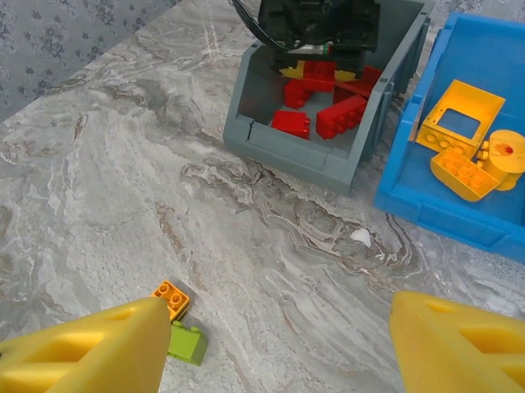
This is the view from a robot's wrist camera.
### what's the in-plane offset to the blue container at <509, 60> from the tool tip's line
Needs 26.8 centimeters to the right and 2.7 centimeters up to point at the blue container at <509, 60>.

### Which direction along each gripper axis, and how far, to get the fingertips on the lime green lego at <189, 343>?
Should be 6.8 centimeters to the left, 16.2 centimeters down and 12.3 centimeters forward.

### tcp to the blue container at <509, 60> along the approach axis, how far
Roughly 34.5 centimeters ahead of the tips.

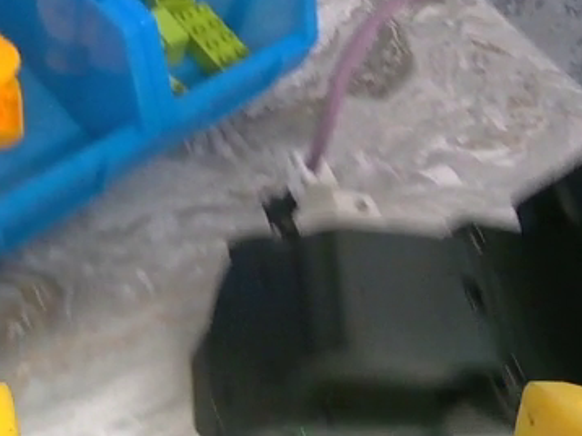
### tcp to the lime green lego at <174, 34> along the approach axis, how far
Roughly 38.7 centimeters ahead of the tips.

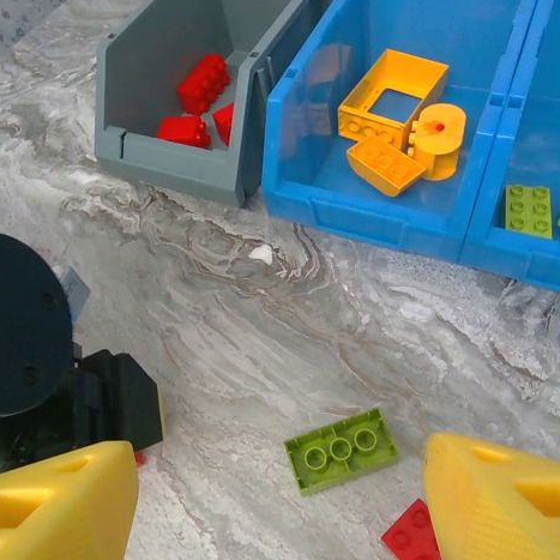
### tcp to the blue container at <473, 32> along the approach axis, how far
Roughly 39.6 centimeters ahead of the tips.

